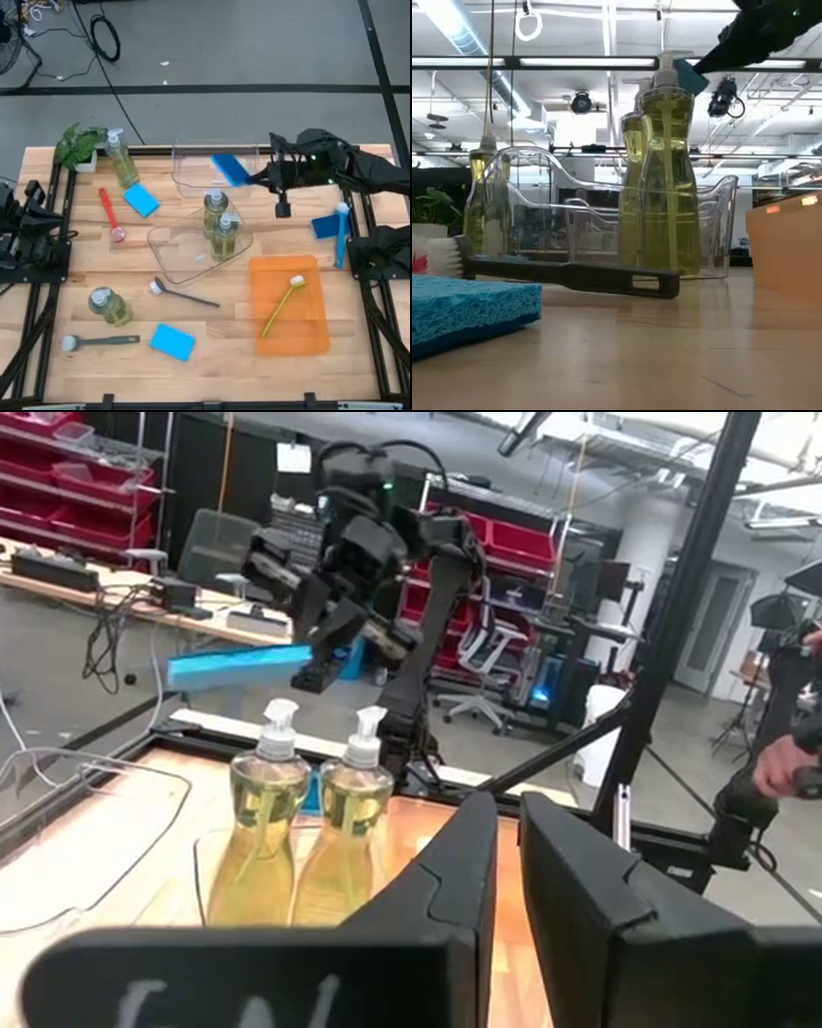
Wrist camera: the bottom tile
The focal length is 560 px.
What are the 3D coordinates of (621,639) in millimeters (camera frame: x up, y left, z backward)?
(621, -1604, -4111)

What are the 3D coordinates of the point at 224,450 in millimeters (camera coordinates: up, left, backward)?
(2180, 1490, -4623)

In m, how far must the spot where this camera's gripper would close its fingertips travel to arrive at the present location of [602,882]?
0.041

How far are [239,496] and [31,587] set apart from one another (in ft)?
9.724

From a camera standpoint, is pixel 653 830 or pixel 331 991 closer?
pixel 331 991

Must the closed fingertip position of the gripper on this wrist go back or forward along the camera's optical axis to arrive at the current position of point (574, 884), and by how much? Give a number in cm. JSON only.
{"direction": "back", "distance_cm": 3.8}

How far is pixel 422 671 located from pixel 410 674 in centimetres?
1.9

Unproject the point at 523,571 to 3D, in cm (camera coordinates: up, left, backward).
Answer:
(119.9, -91.4, -444.1)

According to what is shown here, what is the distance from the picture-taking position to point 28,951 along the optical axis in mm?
482

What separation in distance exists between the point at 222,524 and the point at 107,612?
178.1cm

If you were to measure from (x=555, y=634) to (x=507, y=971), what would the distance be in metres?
3.893

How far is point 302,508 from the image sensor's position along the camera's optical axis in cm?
474.2

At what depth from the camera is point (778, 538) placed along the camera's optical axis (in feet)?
16.334

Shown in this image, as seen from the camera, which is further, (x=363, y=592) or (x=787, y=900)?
(x=787, y=900)

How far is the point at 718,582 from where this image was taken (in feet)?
16.877

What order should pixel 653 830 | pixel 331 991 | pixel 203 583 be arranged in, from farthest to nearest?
pixel 203 583
pixel 653 830
pixel 331 991

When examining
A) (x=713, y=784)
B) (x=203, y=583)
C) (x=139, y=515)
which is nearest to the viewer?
(x=203, y=583)

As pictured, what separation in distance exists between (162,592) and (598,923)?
232.0cm

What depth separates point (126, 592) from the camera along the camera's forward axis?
2122mm

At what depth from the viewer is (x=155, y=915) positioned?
549 millimetres

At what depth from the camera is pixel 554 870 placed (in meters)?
0.079

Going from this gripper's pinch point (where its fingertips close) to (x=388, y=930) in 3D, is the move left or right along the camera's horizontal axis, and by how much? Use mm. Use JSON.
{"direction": "left", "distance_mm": 22}

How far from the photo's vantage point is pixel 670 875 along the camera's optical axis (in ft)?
3.013

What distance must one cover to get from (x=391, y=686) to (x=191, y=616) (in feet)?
4.868

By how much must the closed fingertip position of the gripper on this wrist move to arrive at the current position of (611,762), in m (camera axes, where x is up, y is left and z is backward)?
(-0.049, -0.313, -0.782)

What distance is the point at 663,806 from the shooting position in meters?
3.414
